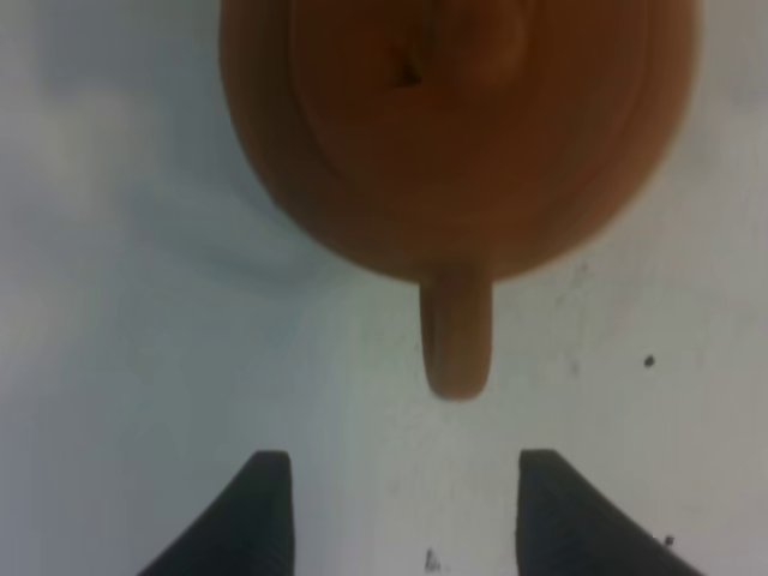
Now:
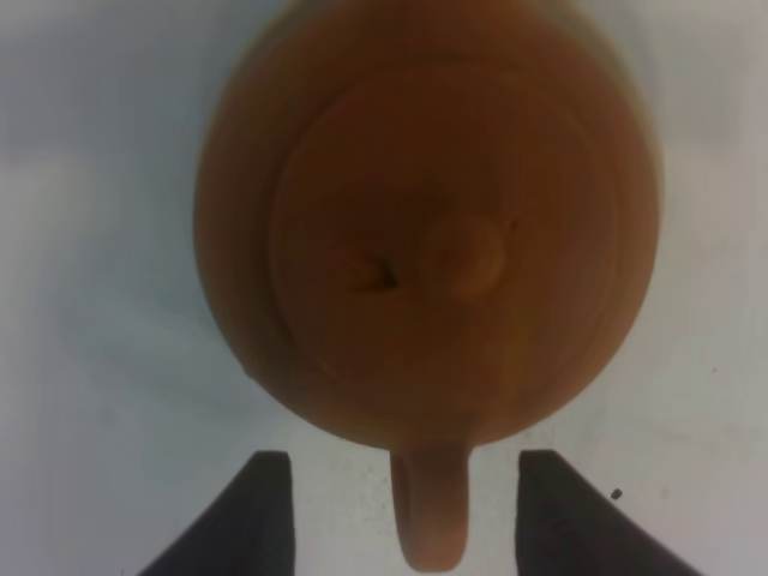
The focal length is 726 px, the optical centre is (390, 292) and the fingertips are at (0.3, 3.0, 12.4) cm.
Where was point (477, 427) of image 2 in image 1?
[499, 245]
